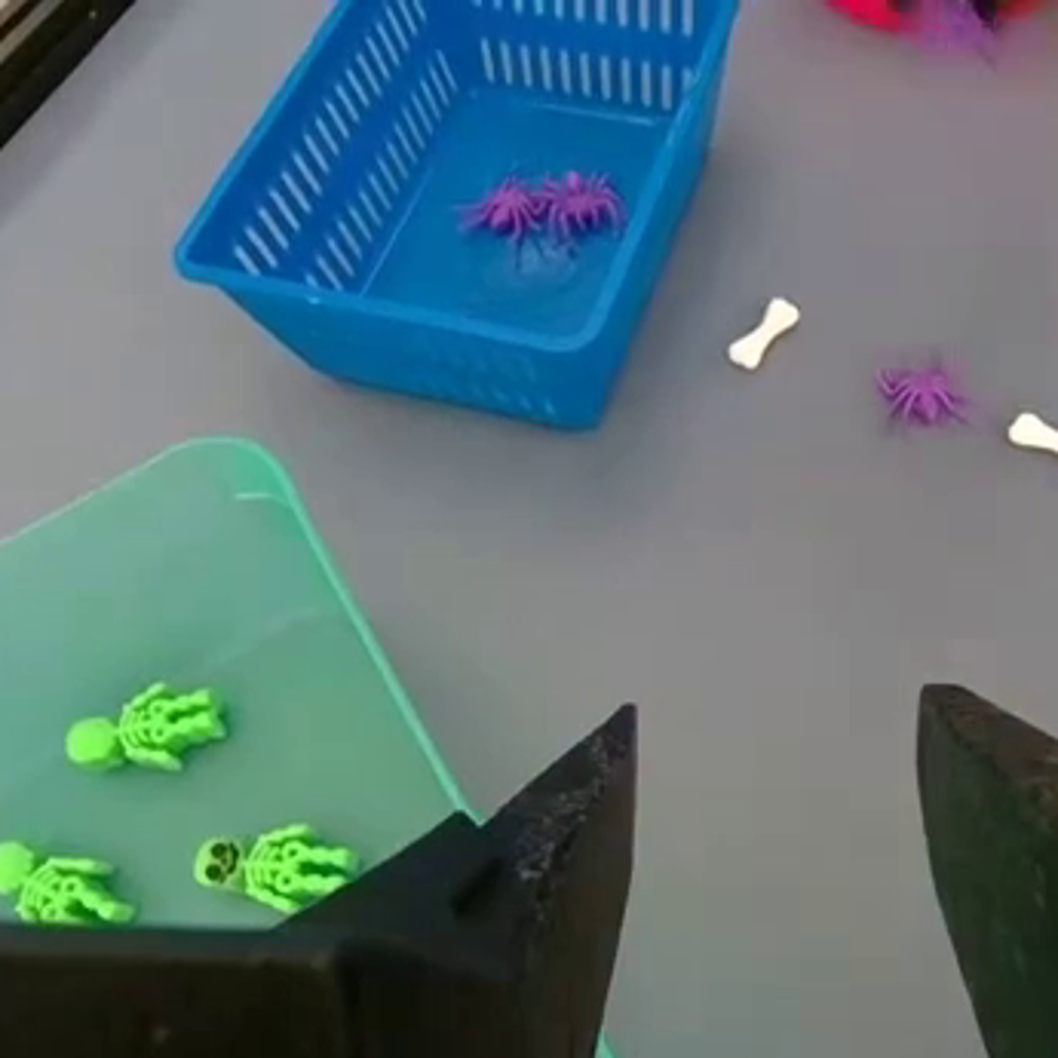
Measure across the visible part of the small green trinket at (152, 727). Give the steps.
Physical size ≈ 3.5 cm
Edge pixels: (75, 724), (226, 730)
Size in the image = √((226 - 75)² + (730 - 724)²) = 151 px
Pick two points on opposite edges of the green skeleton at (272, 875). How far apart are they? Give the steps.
Physical size ≈ 1.7 cm
Edge pixels: (263, 902), (289, 826)
Size in the image = √((289 - 263)² + (902 - 826)²) = 80 px
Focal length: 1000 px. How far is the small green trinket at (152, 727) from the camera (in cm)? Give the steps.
Distance = focal length × physical size / size in the image = 1000 × 3.5 / 151 = 23.2 cm
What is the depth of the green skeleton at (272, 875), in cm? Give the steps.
Distance = focal length × physical size / size in the image = 1000 × 1.7 / 80 = 21.2 cm
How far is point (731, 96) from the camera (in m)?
0.334
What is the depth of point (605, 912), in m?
0.082
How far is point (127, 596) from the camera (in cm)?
22.7
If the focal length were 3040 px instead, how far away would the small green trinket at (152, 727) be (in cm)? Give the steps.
Distance = focal length × physical size / size in the image = 3040 × 3.5 / 151 = 70.5 cm
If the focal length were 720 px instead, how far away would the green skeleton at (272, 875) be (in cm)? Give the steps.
Distance = focal length × physical size / size in the image = 720 × 1.7 / 80 = 15.3 cm
